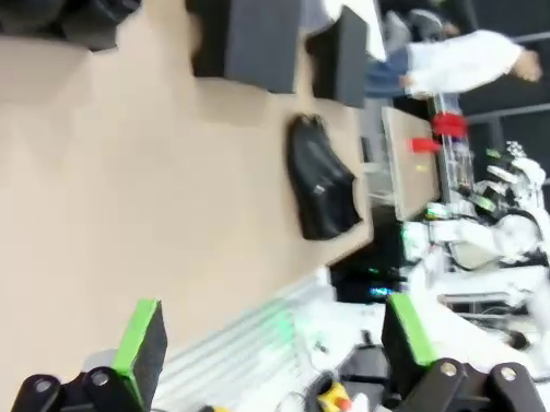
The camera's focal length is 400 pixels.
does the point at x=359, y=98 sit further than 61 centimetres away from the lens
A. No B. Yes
B
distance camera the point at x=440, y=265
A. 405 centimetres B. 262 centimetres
B
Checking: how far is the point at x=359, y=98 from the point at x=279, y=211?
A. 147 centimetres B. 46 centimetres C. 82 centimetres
B
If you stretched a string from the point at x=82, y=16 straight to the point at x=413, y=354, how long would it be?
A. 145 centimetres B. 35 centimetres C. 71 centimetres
B
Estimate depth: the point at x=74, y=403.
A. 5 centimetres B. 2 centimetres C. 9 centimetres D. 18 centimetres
C
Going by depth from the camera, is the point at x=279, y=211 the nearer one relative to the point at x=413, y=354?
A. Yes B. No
B
